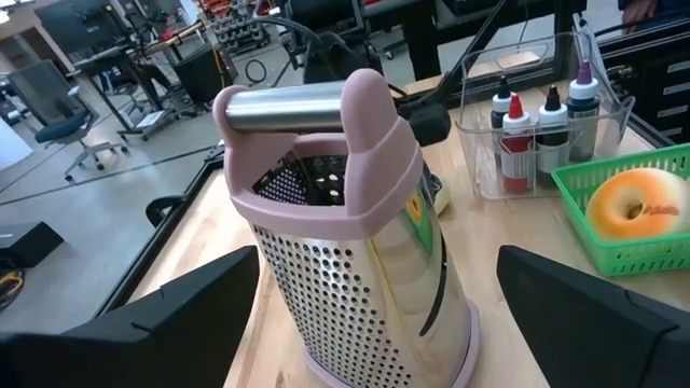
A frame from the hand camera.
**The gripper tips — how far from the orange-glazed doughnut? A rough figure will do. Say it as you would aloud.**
thirty-two centimetres

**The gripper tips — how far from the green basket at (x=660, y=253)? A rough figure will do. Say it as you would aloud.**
thirty centimetres

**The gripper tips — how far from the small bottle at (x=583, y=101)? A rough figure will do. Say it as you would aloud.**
forty-one centimetres

